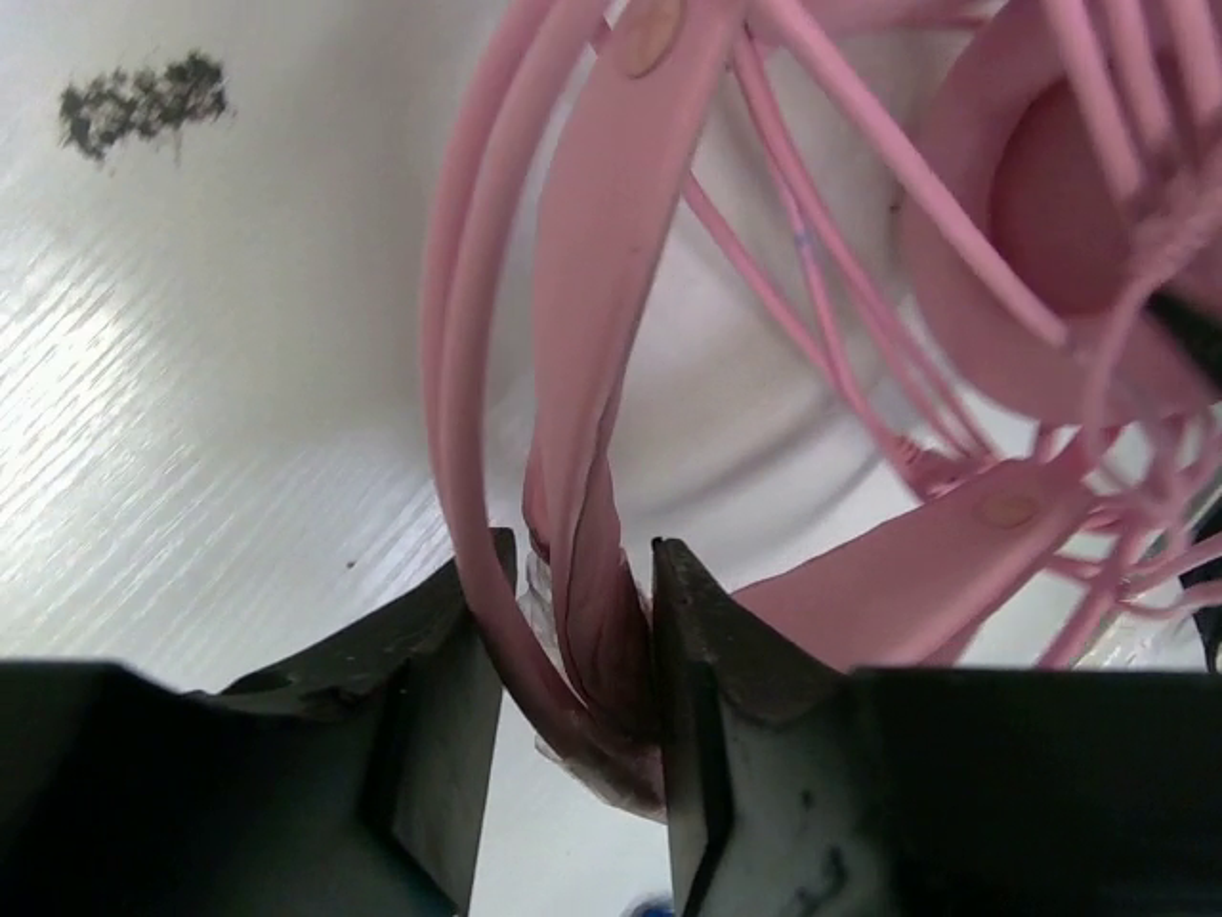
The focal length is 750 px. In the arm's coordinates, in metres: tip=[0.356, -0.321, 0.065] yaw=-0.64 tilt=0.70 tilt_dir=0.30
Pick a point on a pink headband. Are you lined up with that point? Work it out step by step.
Pink headband: pixel (592, 325)
Spot straight below the gripper: (580, 548)
Error right in the image ≈ -0.013 m
Error up in the image ≈ 0.050 m
Image right, in the arm's axes = (cos(yaw), sin(yaw)) = (cos(-0.64), sin(-0.64)) = (0.802, -0.597)
Image up, in the arm's axes = (-sin(yaw), cos(yaw)) = (0.597, 0.802)
Move = error right × image right + error up × image up = -0.013 × (0.802, -0.597) + 0.050 × (0.597, 0.802) = (0.019, 0.048) m
Target = tip + move = (0.356, -0.321) + (0.019, 0.048) = (0.375, -0.273) m
Distance to move = √(0.019² + 0.048²) = 0.052 m
Lined up (within 0.02 m)? 0.052 ≥ 0.02, so no
